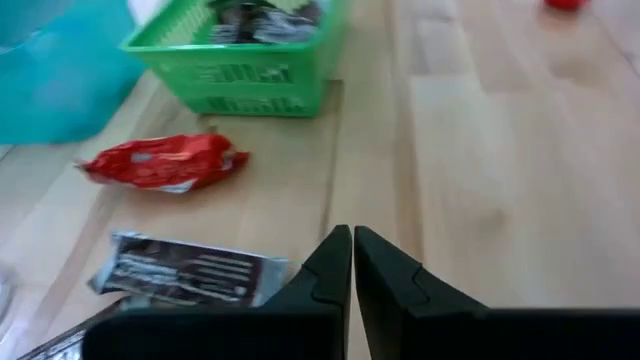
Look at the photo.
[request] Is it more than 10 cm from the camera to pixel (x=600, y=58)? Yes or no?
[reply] yes
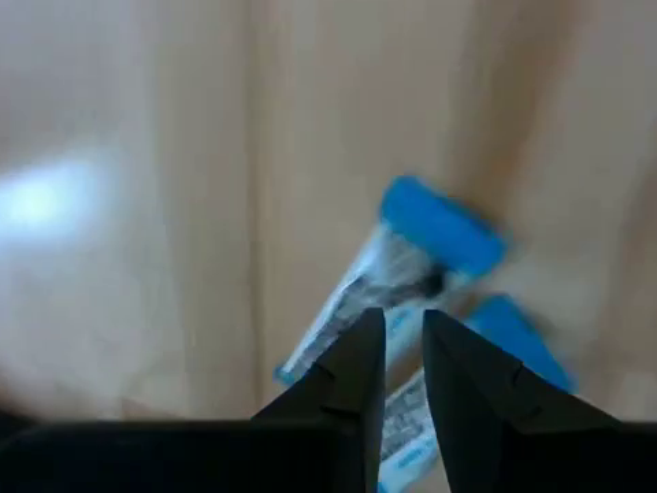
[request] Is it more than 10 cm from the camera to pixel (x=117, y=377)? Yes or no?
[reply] yes
